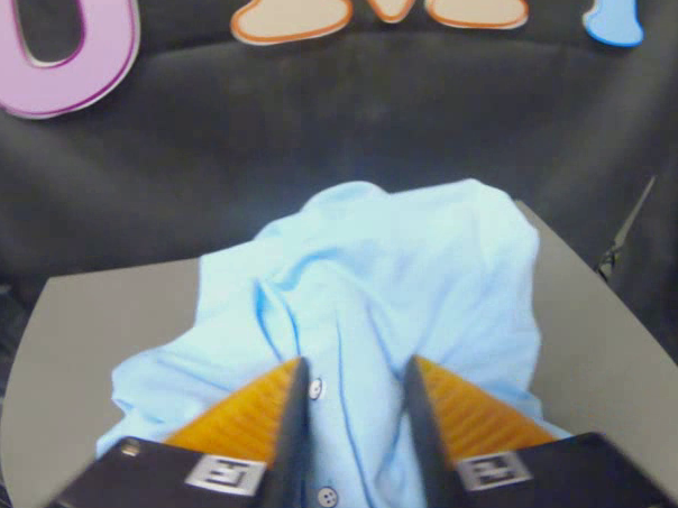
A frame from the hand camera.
How far away from the viewer does the spot at pixel (259,454) sit? A rough figure will do.
8 centimetres.
Please tell me the depth of the spot at pixel (207,122) as seen from the camera. A rough figure will do.
38 centimetres.
Distance between the spot at pixel (207,122) and the spot at pixel (657,67) please
A rough figure will do.
68 centimetres.
depth from camera for the spot at pixel (284,21)
A rough figure will do.
30 centimetres.
Depth to the spot at pixel (221,131), please. A rough figure will do.
39 centimetres.
